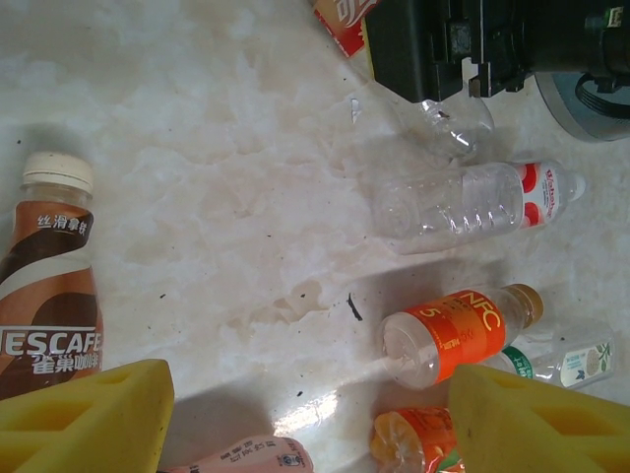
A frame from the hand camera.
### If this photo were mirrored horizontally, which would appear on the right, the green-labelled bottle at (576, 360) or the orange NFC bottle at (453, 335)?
the orange NFC bottle

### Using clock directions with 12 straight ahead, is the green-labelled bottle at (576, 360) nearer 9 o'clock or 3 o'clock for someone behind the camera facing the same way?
3 o'clock

